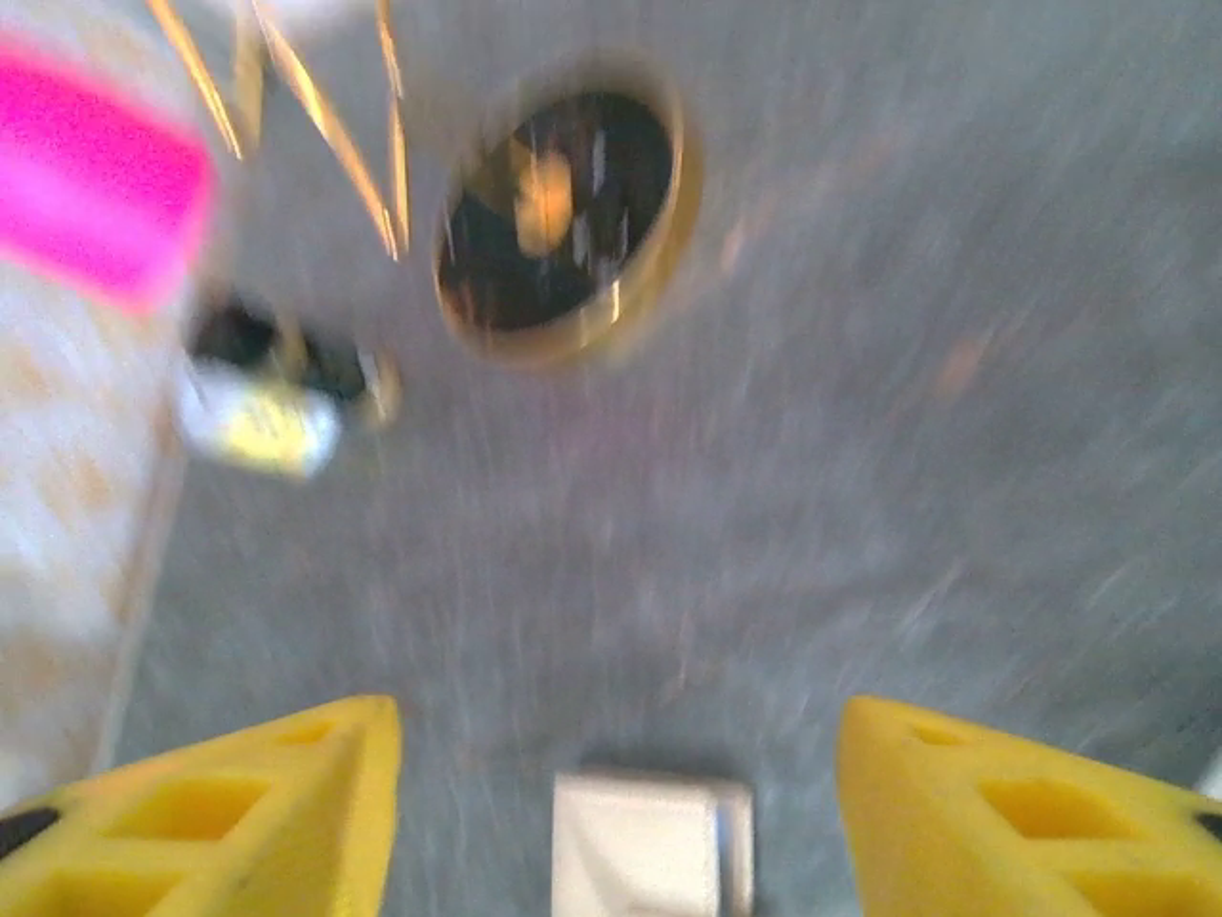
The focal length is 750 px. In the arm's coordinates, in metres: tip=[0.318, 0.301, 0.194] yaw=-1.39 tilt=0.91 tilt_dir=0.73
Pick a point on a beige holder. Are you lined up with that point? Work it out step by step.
Beige holder: pixel (642, 845)
Where the gripper would land if lowered straight down: (941, 692)
Error right in the image ≈ -0.103 m
Error up in the image ≈ -0.053 m
Image right, in the arm's axes = (cos(yaw), sin(yaw)) = (cos(-1.39), sin(-1.39)) = (0.180, -0.984)
Image up, in the arm's axes = (-sin(yaw), cos(yaw)) = (0.984, 0.180)
Move = error right × image right + error up × image up = -0.103 × (0.180, -0.984) + (-0.053) × (0.984, 0.180) = (-0.071, 0.092) m
New position = tip + move = (0.318, 0.301) + (-0.071, 0.092) = (0.247, 0.393) m
Length of the move = √((-0.071)² + 0.092²) = 0.116 m
Lined up (within 0.02 m)? 0.116 ≥ 0.02, so no
